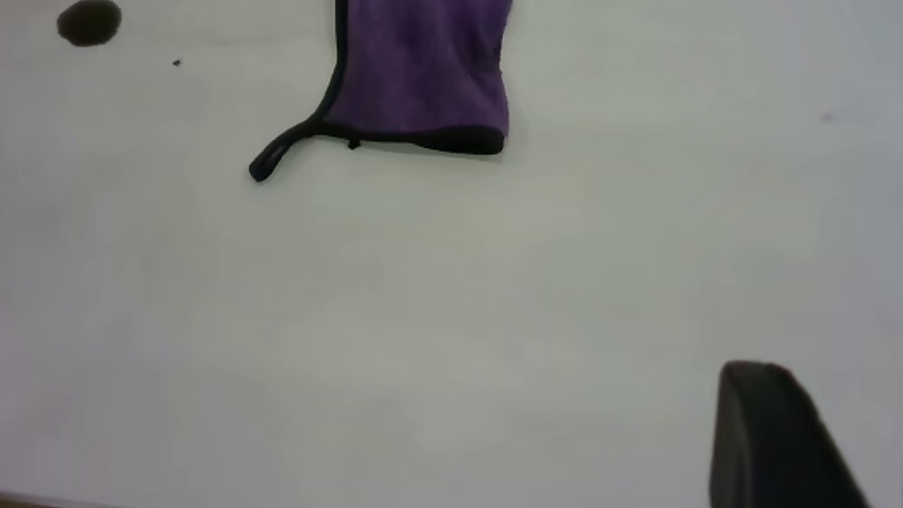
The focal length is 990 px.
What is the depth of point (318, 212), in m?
0.523
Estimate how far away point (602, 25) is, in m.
0.597
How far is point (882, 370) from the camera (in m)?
0.488
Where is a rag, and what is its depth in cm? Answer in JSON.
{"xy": [423, 52], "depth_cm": 56.9}
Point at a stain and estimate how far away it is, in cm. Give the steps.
Pixel: (91, 20)
Opposite edges: (57, 22), (121, 22)
Size in the image = 121 - 57 = 64 px
True size ≈ 3.7 cm
Depth = focal length × true size / size in the image = 990 × 3.7 / 64 = 57.2 cm
